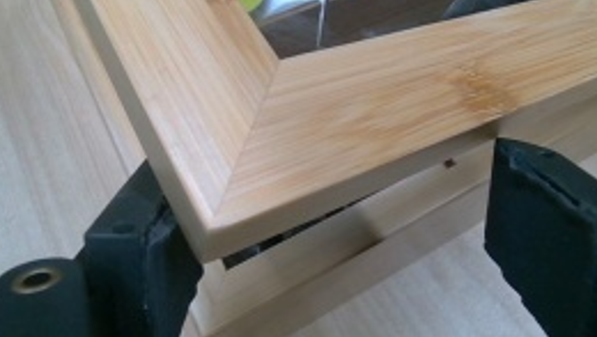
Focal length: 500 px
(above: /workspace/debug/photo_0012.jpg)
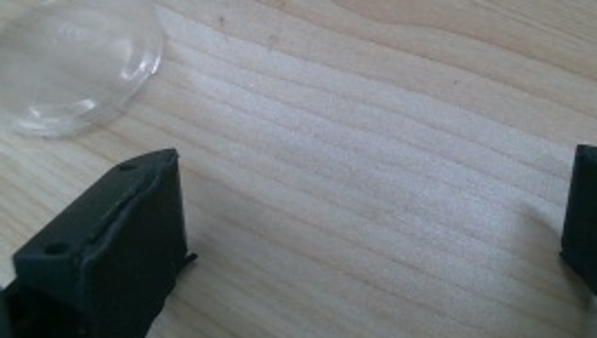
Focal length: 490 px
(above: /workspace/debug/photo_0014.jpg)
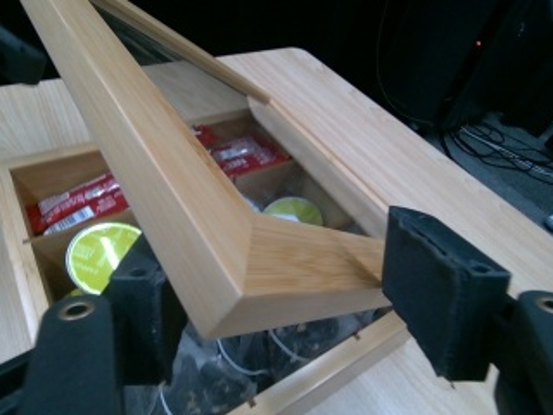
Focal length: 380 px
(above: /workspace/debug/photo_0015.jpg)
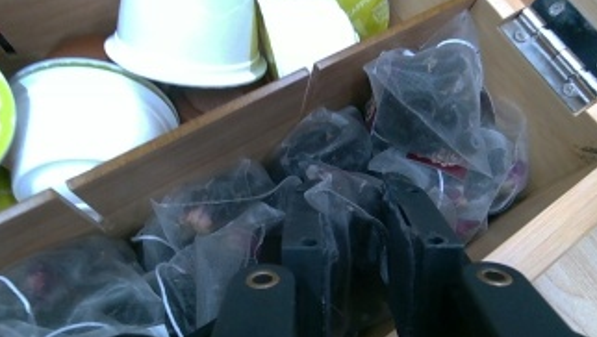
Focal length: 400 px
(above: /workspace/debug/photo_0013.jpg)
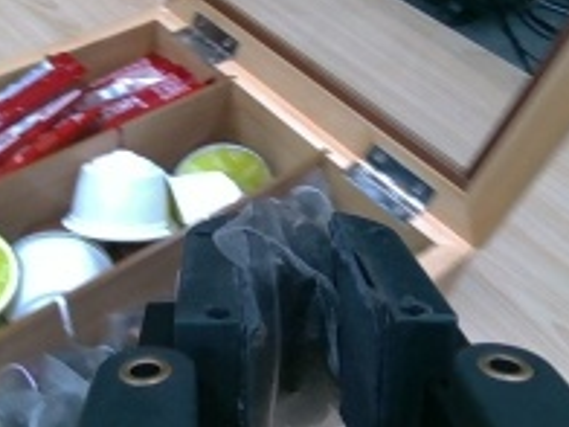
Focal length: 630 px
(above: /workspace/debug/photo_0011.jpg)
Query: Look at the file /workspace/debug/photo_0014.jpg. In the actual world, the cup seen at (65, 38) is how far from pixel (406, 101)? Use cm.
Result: About 9.2 centimetres.
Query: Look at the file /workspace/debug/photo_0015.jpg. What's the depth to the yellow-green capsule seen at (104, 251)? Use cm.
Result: About 21.8 centimetres.
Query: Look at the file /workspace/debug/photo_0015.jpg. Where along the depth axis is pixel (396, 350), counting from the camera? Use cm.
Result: About 29.1 centimetres.
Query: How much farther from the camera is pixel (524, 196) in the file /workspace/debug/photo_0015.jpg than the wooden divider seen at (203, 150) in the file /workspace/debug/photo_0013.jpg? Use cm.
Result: 150.3 centimetres.
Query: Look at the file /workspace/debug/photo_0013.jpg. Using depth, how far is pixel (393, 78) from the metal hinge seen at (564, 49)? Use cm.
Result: About 6.5 centimetres.
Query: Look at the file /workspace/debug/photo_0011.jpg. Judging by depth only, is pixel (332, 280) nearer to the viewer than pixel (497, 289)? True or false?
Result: True.
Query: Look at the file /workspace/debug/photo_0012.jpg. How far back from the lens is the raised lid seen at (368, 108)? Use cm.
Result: About 8.3 centimetres.
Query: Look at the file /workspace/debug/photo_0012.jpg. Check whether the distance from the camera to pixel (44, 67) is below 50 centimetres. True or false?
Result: True.
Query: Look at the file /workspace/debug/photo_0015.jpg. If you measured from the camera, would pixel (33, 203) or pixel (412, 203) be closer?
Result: Pixel (33, 203).
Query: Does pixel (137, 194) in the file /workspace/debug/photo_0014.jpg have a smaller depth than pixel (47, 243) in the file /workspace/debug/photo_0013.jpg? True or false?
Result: True.
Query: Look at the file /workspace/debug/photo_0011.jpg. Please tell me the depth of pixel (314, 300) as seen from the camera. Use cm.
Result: About 9.6 centimetres.
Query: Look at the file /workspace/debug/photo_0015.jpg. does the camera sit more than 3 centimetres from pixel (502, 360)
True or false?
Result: True.
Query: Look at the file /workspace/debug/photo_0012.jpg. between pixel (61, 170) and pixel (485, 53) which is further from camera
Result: Pixel (61, 170).
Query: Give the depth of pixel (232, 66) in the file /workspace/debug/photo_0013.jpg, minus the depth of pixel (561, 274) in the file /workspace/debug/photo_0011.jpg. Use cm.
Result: -23.8 centimetres.
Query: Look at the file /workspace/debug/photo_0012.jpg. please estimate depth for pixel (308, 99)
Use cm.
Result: About 8.1 centimetres.
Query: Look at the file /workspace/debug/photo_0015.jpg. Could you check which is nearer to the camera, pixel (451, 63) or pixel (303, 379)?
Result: Pixel (303, 379).
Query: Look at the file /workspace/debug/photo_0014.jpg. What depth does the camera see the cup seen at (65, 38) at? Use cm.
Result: About 13.3 centimetres.
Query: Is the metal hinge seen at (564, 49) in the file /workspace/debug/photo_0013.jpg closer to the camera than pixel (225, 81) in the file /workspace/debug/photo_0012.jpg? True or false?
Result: False.
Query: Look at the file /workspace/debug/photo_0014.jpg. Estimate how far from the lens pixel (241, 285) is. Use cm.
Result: About 10.2 centimetres.
